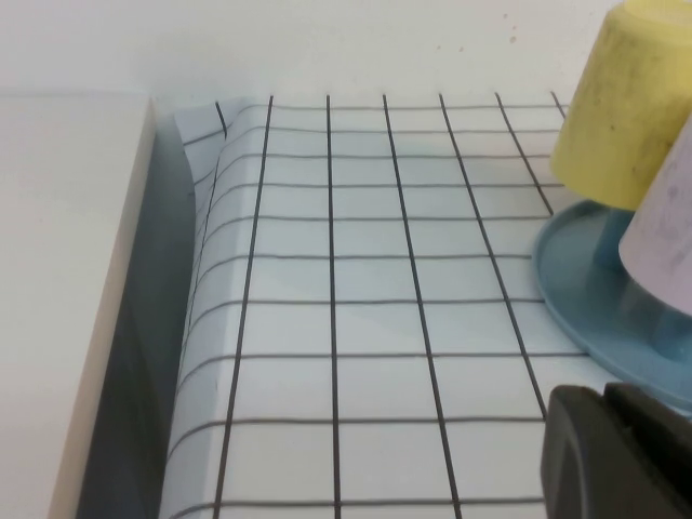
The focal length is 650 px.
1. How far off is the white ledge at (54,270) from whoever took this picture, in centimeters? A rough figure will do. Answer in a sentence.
The camera sees the white ledge at (54,270) at a depth of 39 centimeters.
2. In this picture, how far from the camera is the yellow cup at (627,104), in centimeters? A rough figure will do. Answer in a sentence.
Along the camera's viewing axis, the yellow cup at (627,104) is 32 centimeters out.
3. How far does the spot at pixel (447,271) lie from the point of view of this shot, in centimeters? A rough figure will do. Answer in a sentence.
Measured from the camera, the spot at pixel (447,271) is 40 centimeters away.
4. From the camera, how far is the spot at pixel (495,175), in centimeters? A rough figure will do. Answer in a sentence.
The camera sees the spot at pixel (495,175) at a depth of 49 centimeters.
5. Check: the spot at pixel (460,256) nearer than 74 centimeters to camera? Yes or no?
yes
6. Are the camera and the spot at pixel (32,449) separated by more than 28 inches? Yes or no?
no
